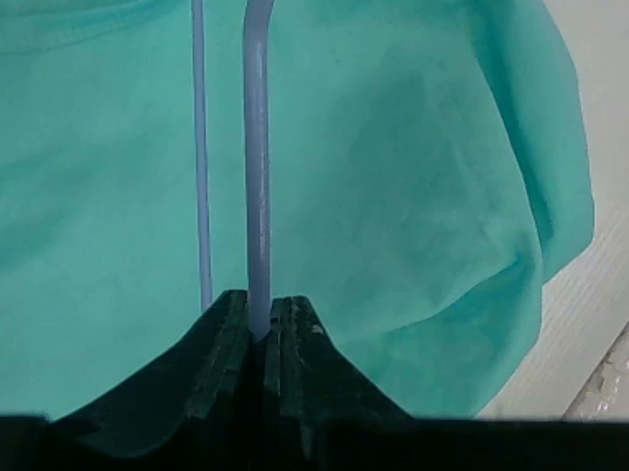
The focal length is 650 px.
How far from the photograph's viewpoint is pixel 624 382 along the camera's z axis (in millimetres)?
387

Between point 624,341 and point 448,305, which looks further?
point 624,341

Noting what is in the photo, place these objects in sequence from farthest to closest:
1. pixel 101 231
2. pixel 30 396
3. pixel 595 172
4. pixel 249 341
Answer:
pixel 595 172
pixel 101 231
pixel 30 396
pixel 249 341

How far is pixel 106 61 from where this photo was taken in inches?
10.67

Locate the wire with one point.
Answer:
[257,125]

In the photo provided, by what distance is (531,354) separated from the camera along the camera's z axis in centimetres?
36.2

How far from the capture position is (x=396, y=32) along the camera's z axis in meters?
0.278

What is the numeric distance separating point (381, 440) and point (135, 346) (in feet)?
0.788

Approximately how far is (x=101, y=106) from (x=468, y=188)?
0.534 feet

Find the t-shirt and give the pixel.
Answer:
[30, 160]

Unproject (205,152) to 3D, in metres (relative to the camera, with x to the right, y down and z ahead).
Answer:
(-0.048, -0.037, 0.282)

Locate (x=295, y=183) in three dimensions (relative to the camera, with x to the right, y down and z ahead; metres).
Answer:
(-0.009, -0.023, 0.291)

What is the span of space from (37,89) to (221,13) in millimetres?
86

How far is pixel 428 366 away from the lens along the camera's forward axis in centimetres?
30.9

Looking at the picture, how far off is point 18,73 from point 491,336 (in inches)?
9.39

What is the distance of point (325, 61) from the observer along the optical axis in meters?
0.283

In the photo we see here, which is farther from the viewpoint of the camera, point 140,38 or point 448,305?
point 448,305

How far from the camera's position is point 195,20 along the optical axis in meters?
0.279

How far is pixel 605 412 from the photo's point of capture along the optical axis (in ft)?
1.263
